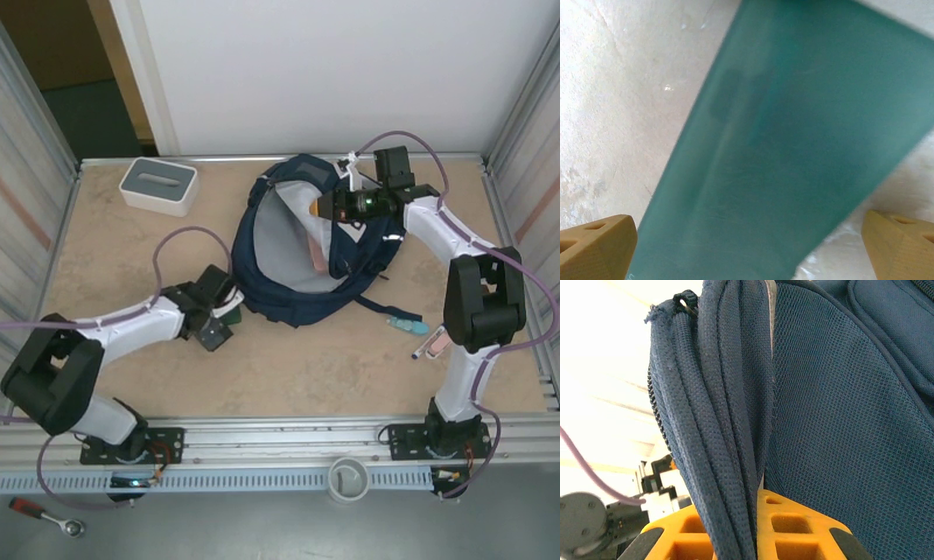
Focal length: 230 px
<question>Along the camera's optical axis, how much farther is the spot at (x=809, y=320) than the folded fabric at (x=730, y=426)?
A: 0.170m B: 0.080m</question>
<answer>B</answer>
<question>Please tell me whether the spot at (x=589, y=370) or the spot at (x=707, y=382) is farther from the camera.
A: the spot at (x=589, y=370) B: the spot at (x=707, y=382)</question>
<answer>A</answer>
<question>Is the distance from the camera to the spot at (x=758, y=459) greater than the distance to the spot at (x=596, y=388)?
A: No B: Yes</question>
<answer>A</answer>
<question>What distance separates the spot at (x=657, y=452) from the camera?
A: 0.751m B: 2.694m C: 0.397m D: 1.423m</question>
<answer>A</answer>
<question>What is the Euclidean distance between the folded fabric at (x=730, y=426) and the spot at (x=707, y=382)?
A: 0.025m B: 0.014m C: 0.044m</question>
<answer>B</answer>
